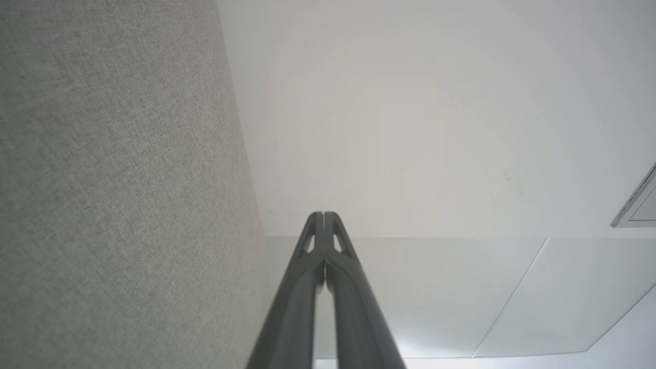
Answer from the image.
### Which has more distance from the camera: the spot at (501, 173) or the spot at (504, 18)?
spot at (501, 173)

### What's the distance from my viewpoint to the spot at (180, 327)? Answer in centimeters. No need to be exact.
20

### The spot at (228, 231) closer than 20 centimeters to the lens? Reply YES or NO.
NO.

### i need the depth for the spot at (88, 272)
Answer in centimeters. No need to be exact.
13

### From where the camera stands, is the spot at (457, 73) or the spot at (148, 161) closer?
spot at (148, 161)

